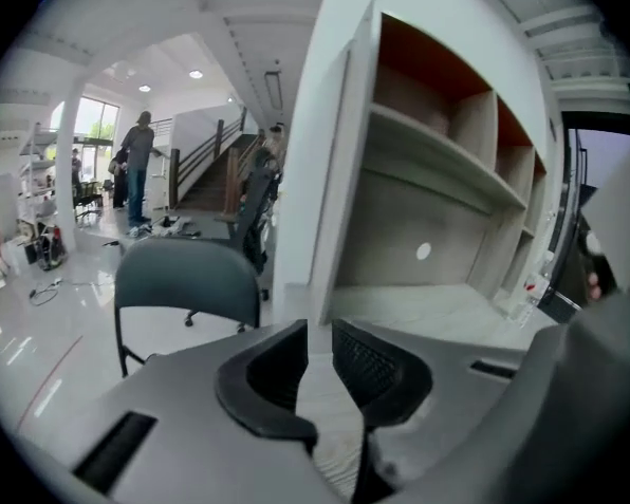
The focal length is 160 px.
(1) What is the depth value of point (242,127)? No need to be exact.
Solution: Roughly 3931 mm.
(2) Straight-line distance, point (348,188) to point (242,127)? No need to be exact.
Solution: Just about 5802 mm.
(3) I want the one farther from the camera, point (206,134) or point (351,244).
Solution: Point (206,134).
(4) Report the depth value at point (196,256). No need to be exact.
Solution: 328 mm or so.
